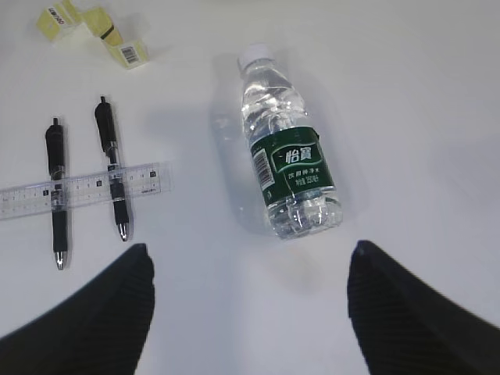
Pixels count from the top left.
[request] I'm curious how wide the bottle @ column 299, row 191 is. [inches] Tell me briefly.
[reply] Just about 2.2 in.
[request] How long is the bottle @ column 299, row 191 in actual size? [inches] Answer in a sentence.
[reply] I'd say 6.9 in.
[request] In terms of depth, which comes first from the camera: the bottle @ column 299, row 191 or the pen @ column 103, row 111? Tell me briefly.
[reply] The bottle.
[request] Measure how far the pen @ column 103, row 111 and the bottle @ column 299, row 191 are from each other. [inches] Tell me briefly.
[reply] Around 8.4 in.
